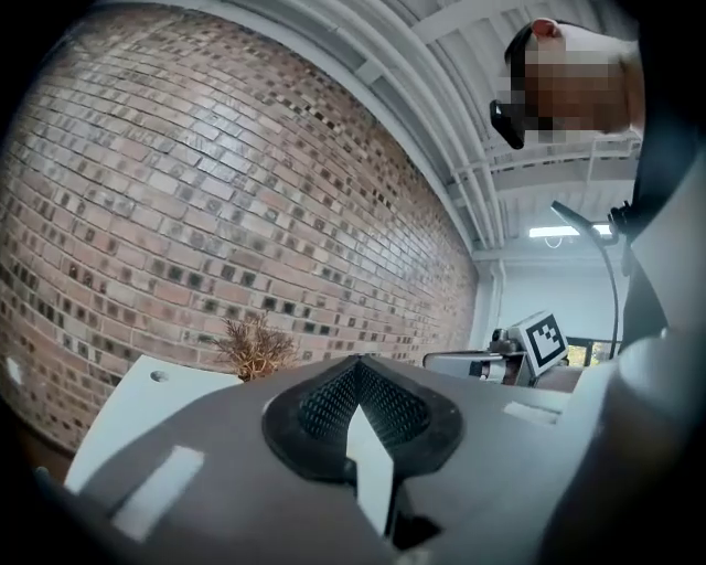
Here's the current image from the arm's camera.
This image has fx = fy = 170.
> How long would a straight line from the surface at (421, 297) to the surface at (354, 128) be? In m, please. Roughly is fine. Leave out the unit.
1.27
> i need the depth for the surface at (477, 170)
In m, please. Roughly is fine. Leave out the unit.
1.24
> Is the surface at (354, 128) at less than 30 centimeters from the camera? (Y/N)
N
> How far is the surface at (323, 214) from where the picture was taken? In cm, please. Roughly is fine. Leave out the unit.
69
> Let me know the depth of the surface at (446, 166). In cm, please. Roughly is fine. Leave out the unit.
159
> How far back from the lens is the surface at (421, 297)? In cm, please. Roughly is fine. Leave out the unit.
128
